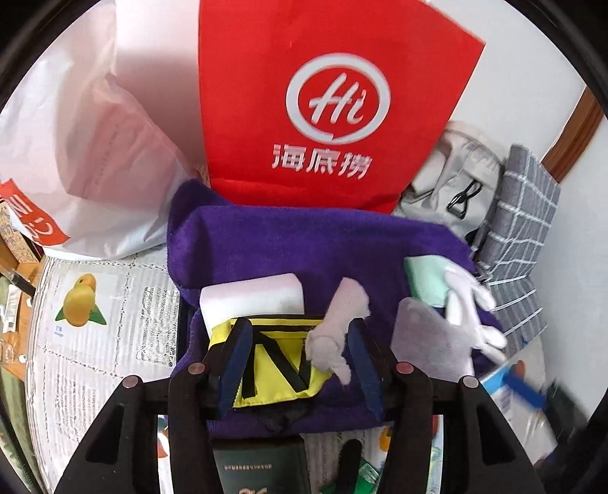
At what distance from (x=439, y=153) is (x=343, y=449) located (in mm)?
351

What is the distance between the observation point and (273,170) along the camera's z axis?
21.6cm

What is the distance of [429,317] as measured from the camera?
0.214 meters

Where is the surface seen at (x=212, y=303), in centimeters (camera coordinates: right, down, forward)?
(-6.4, 2.9, 15.9)

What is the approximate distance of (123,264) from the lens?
0.206 metres

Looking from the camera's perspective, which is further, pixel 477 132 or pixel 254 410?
pixel 477 132

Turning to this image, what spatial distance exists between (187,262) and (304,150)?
145mm

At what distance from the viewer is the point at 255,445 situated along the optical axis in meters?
0.116

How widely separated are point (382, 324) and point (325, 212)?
134mm

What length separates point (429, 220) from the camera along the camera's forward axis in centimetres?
28.8

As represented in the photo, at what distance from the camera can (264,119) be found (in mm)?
165

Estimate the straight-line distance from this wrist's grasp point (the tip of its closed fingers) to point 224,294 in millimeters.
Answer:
66

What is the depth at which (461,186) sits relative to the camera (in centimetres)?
24.5

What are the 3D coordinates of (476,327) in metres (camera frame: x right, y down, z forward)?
(0.190, 0.068, 0.192)

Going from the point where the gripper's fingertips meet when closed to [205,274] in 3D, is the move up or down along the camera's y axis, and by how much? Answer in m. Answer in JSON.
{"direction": "up", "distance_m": 0.024}

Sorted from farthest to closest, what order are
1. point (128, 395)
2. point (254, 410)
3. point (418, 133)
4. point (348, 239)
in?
point (348, 239) → point (418, 133) → point (254, 410) → point (128, 395)

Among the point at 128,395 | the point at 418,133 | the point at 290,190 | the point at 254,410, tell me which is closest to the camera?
the point at 128,395

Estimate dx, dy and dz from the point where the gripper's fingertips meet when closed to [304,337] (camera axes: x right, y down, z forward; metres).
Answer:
(0.004, 0.022, 0.044)

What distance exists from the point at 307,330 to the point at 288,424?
76 millimetres

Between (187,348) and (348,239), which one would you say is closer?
(187,348)

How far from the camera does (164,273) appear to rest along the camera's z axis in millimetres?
217

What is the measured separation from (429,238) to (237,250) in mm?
246

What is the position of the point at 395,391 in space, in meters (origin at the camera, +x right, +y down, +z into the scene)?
(0.033, 0.045, 0.068)

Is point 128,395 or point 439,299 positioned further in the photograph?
point 439,299

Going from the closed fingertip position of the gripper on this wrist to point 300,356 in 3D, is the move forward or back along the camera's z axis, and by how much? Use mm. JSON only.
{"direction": "forward", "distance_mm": 45}

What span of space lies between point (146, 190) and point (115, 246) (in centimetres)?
6.7

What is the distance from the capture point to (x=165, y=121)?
0.213 metres
